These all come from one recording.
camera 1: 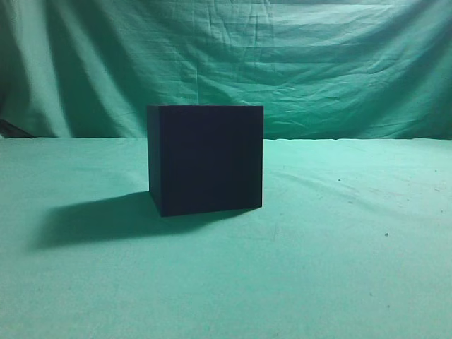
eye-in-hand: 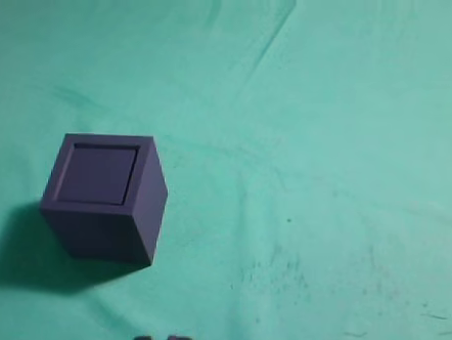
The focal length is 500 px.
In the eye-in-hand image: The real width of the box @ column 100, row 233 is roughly 11.3 cm.
